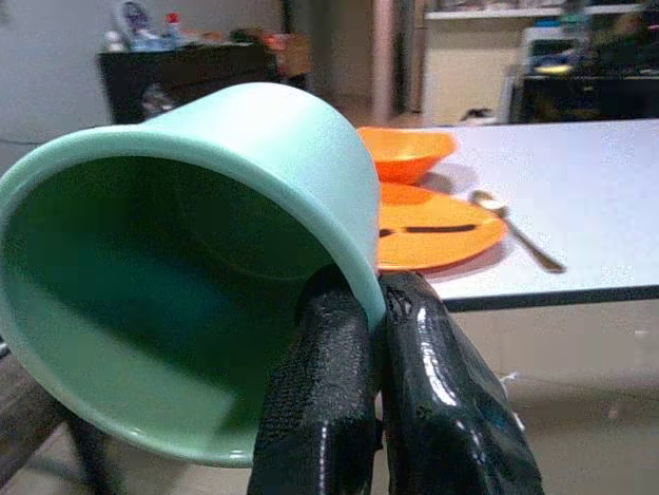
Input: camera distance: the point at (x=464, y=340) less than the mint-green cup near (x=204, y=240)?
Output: Yep.
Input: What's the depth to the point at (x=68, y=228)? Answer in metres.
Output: Approximately 0.091 metres.
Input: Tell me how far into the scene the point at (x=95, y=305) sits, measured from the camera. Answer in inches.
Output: Approximately 4.1 inches.
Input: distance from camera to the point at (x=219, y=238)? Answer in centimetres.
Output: Approximately 14.6 centimetres.
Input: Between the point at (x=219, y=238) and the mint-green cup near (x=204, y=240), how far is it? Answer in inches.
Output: Approximately 0.2 inches.
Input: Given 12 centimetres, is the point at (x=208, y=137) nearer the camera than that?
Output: Yep.
